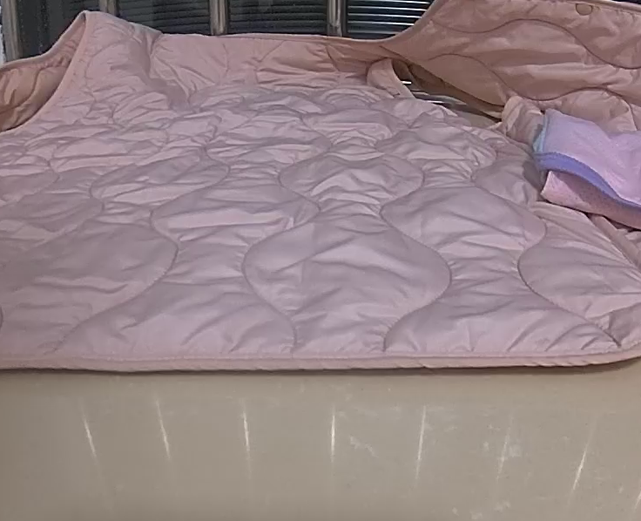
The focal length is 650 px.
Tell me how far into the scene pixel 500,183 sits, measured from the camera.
39.1 centimeters

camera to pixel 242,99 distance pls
59.4 centimeters

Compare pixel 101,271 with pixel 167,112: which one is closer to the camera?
pixel 101,271

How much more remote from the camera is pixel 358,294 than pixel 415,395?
4.6 centimeters

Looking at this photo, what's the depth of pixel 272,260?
28.8 centimeters

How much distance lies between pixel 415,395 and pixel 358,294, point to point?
5.8 centimeters

